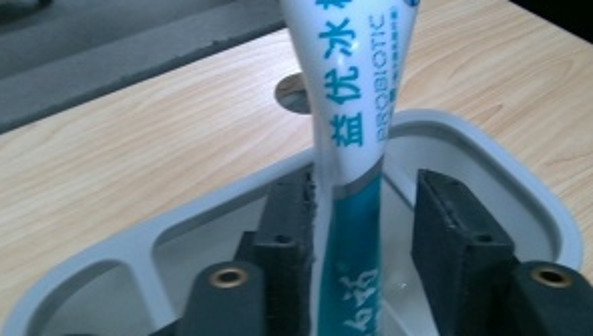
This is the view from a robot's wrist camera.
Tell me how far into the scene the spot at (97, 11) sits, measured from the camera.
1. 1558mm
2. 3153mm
1
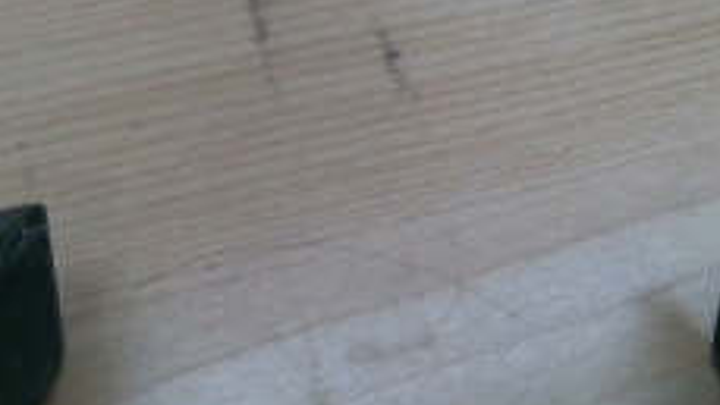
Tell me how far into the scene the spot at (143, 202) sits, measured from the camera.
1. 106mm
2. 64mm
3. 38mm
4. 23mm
1
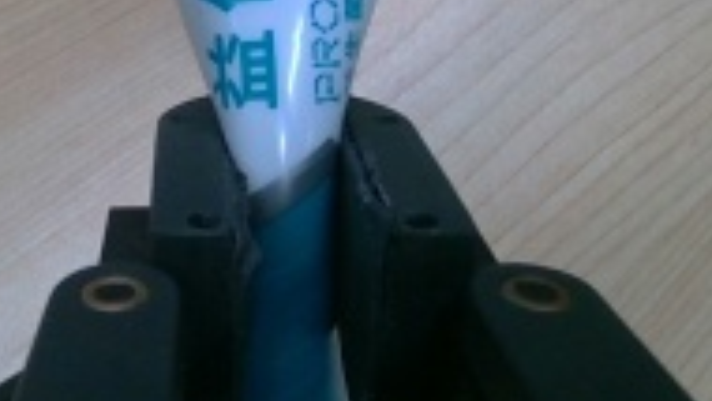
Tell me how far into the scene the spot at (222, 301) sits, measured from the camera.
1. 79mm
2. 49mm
1
